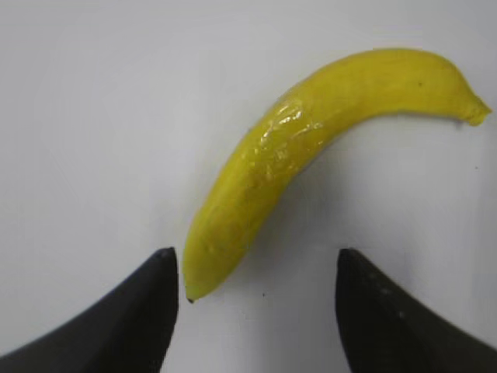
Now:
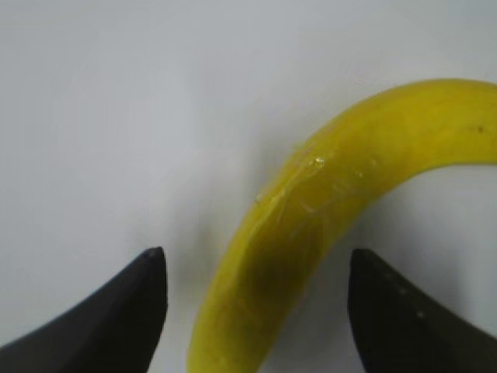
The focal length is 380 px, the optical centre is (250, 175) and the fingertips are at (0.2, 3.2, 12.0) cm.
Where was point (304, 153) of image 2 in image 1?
[282, 101]
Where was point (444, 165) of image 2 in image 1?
[391, 110]
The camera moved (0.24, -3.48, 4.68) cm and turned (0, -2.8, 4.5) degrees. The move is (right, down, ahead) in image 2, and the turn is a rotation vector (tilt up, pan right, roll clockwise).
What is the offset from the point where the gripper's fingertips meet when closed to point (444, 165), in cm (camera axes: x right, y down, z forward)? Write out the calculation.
Same point in image 1: (391, 110)
Lens distortion: small
Corrected for the turn = (391, 110) rotated by (0, 2.8, -4.5) degrees = (407, 97)
Shift in y = 97 - 165 = -68 px
Pixels from centre = 97 - 175 = -78 px
Depth = (focal length * move down - pixels from centre * move ahead) / shift = (380 * (-3.48) - (-78) * 4.68) / (-68) = (-1322.4 - (-365.04)) / (-68) = -957.36 / (-68) = 14.1 cm
Right of the camera = (x - centre x) * depth / focal length = (444 - 250) * 14.1 / 380 = 7.2 cm
Down from the camera = (y - centre y) * depth / focal length = (165 - 175) * 14.1 / 380 = -0.4 cm
Offset = (right, down, depth) - fingertips = (7.2, -0.4, 14.1) - (0.2, 3.2, 12.0) = (7.0, -3.6, 2.1) cm
Would closing now pinch that exact spot? no
